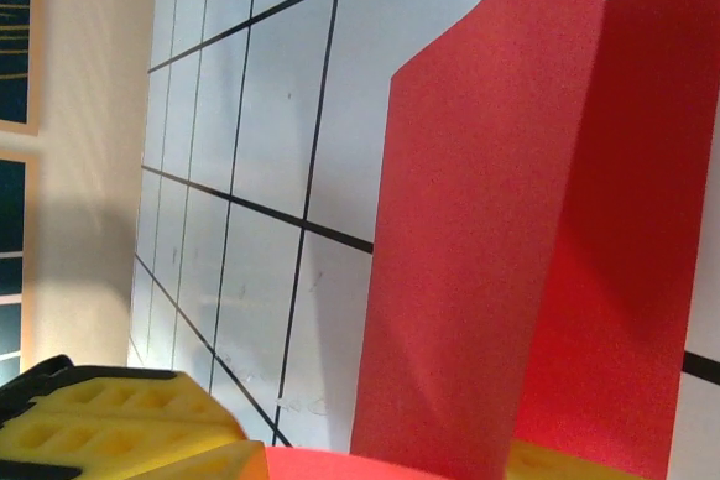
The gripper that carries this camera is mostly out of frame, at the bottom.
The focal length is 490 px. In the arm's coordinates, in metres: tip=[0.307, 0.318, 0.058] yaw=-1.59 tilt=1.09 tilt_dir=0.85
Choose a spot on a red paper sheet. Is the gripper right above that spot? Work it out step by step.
Red paper sheet: pixel (599, 401)
Where the gripper would land: (522, 438)
Offset right in the image ≈ 0.021 m
Offset up in the image ≈ 0.010 m
Image right, in the arm's axes = (cos(yaw), sin(yaw)) = (cos(-1.59), sin(-1.59)) = (-0.019, -1.000)
Image up, in the arm's axes = (-sin(yaw), cos(yaw)) = (1.000, -0.019)
Move = offset right × image right + offset up × image up = 0.021 × (-0.019, -1.000) + 0.010 × (1.000, -0.019) = (0.010, -0.021) m
Goal = tip + move = (0.307, 0.318) + (0.010, -0.021) = (0.317, 0.297) m
Distance to move = √(0.010² + (-0.021)²) = 0.023 m
Lined up (within 0.02 m)? 0.023 ≥ 0.02, so no
